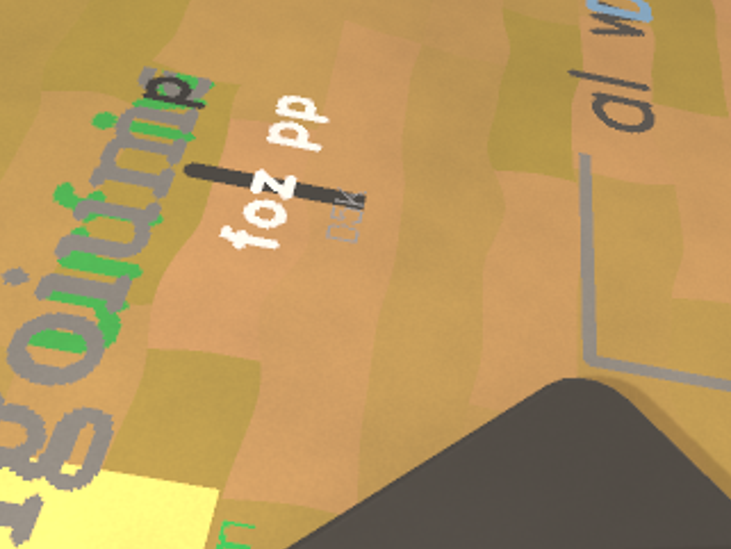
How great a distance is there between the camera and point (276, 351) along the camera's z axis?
18.5cm

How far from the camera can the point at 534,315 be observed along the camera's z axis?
0.199 metres

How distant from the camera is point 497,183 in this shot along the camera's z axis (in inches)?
8.86

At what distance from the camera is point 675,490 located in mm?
165

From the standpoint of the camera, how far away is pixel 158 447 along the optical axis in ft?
0.554

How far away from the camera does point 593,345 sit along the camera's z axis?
19.6 cm

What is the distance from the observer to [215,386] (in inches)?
7.03
